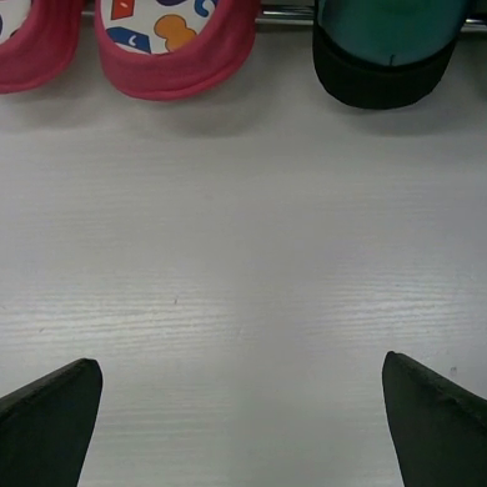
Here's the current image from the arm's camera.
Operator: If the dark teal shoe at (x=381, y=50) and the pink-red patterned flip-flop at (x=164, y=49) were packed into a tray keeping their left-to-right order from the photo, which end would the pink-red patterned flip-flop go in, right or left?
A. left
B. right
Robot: A.
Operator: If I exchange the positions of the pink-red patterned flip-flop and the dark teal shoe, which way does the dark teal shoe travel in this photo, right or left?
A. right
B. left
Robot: B.
